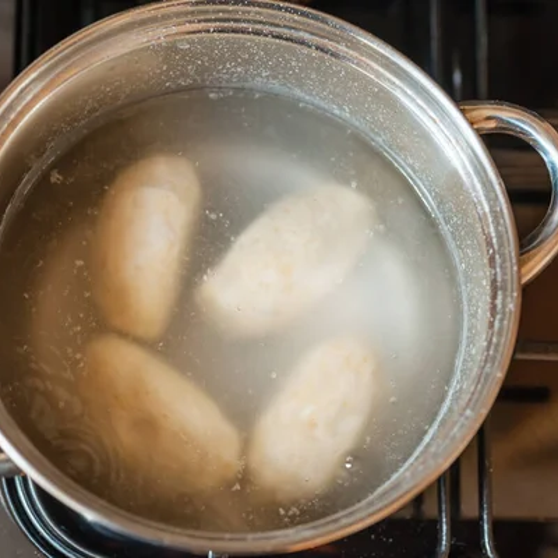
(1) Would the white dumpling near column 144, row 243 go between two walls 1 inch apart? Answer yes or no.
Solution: no
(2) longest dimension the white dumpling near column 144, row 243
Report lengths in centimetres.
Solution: Roughly 8.4 centimetres at its longest.
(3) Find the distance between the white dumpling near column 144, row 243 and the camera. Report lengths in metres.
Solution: That's 0.615 metres.
